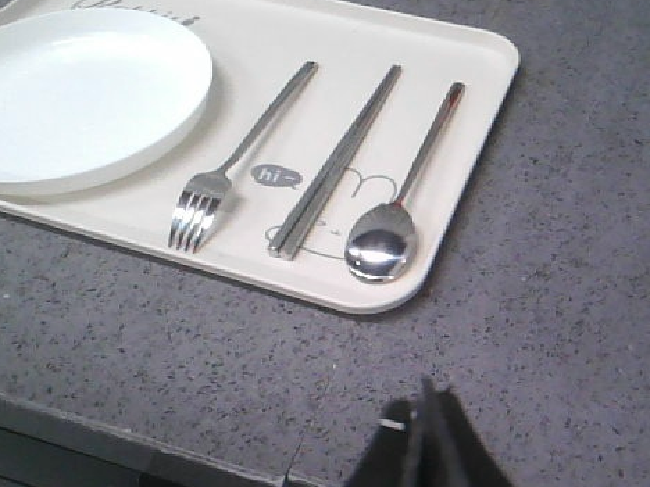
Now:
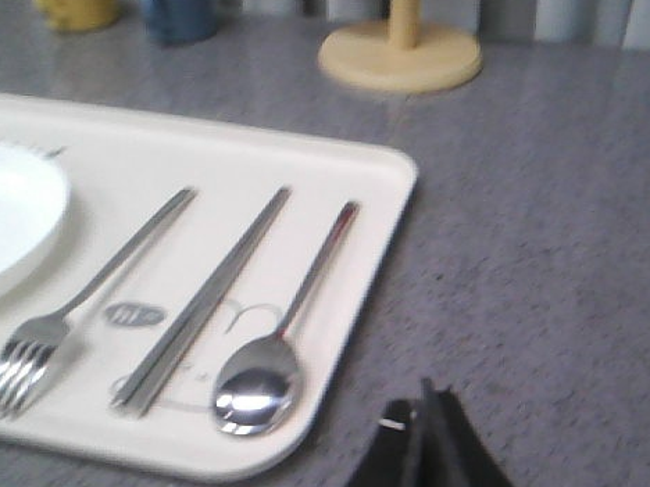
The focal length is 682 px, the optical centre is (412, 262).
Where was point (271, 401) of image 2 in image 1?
[392, 257]
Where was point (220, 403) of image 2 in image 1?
[351, 253]
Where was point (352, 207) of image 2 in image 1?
[457, 89]
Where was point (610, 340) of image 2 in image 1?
out of view
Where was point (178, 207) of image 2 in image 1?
[304, 80]
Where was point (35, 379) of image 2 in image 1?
[207, 224]
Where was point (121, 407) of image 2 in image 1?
[276, 251]
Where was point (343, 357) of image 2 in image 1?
[450, 226]
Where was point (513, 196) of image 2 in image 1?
[611, 85]
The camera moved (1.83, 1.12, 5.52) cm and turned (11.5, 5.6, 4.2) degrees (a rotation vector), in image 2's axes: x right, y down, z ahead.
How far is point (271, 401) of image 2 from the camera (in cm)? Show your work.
Same point in image 1: (392, 257)
Lens distortion: small
Without the rotation = (392, 257) rotated by (-11.5, -5.6, -4.2) degrees = (328, 400)
Parallax in x = 328 - 271 = 57 px
Pixels from centre = 328 - 412 = -84 px
Depth = (focal length · move right - pixels from centre · move ahead) / parallax = (682 · 1.83 - (-84) · 5.52) / 57 = (1248.06 - (-463.68)) / 57 = 1711.74 / 57 = 30.0 cm
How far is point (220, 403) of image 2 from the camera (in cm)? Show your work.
Same point in image 1: (351, 253)
Lens distortion: small
Without the rotation = (351, 253) rotated by (-11.5, -5.6, -4.2) degrees = (286, 399)
Parallax in x = 286 - 220 = 66 px
Pixels from centre = 286 - 412 = -126 px
Depth = (focal length · move right - pixels from centre · move ahead) / parallax = (682 · 1.83 - (-126) · 5.52) / 66 = (1248.06 - (-695.52)) / 66 = 1943.58 / 66 = 29.4 cm
